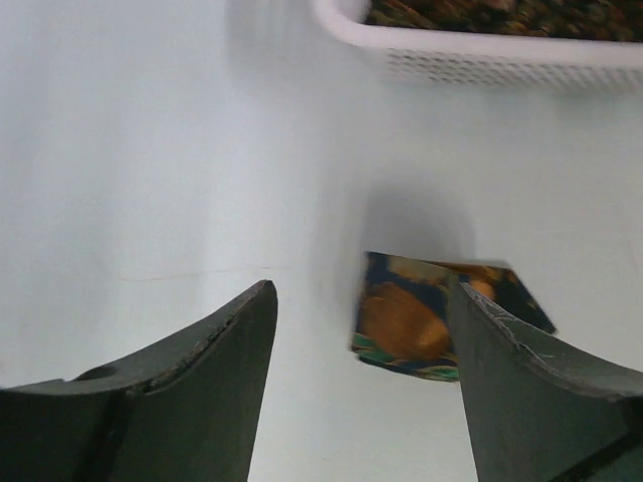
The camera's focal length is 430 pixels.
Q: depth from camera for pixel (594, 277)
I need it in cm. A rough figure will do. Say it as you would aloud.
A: Thirty-one centimetres
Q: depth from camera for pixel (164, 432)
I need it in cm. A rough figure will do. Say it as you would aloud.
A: Seven centimetres
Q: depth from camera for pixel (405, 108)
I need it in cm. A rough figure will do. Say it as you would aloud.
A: Thirty-five centimetres
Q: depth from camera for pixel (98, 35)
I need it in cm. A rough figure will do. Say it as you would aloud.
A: Forty centimetres
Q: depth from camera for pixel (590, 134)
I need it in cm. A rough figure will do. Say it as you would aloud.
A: Thirty-three centimetres
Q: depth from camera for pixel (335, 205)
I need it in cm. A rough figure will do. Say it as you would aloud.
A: Thirty-four centimetres
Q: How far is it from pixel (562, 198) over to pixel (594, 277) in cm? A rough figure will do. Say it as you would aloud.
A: Seven centimetres
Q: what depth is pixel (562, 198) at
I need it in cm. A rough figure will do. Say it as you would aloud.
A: Thirty-two centimetres
